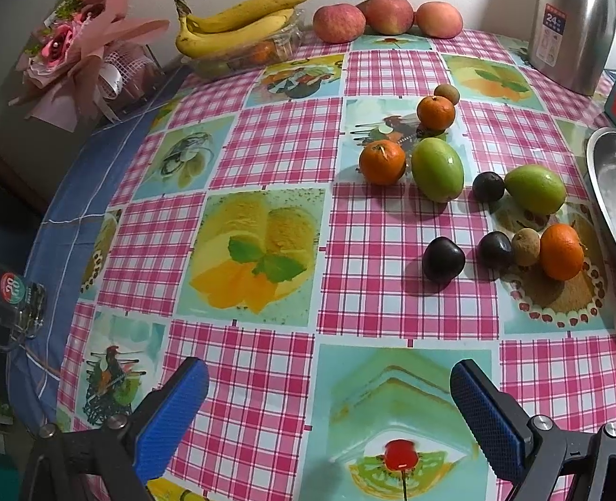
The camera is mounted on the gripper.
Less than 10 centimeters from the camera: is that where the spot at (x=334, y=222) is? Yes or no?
no
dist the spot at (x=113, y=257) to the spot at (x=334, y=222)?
roughly 0.243 meters
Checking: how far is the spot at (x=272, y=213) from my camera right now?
Maybe 0.238 meters.
